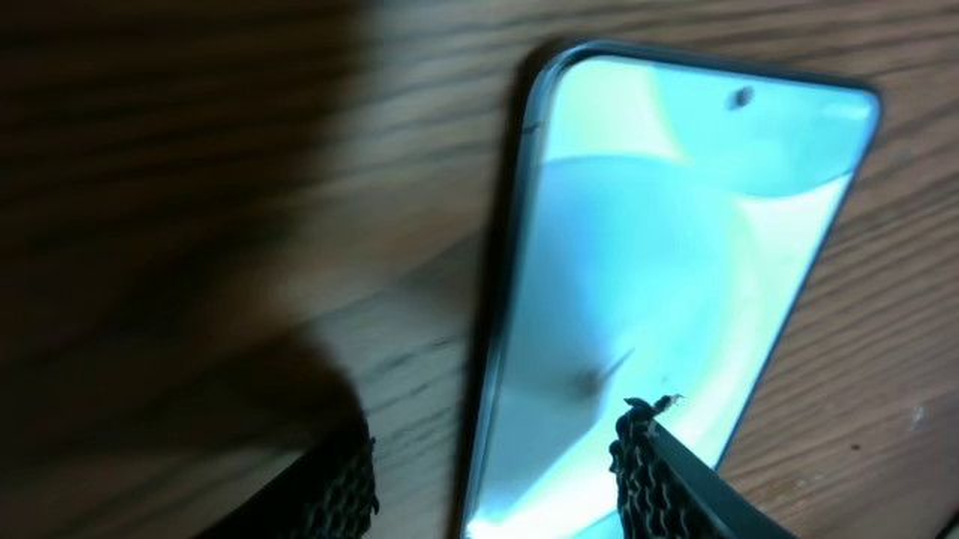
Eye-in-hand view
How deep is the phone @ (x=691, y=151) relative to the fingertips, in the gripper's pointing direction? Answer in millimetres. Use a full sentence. For the fingertips to be even with the phone @ (x=691, y=151), the arm must advance 14mm.
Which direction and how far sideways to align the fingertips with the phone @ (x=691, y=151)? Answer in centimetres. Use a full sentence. With respect to the gripper tips, the lateral displacement of the phone @ (x=691, y=151) is 3.7cm to the right.
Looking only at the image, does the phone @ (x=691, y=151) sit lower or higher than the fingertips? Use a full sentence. In the image, the phone @ (x=691, y=151) appears higher than the fingertips.
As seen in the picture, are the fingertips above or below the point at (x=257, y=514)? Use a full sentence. In the picture, the fingertips are above the point at (x=257, y=514).
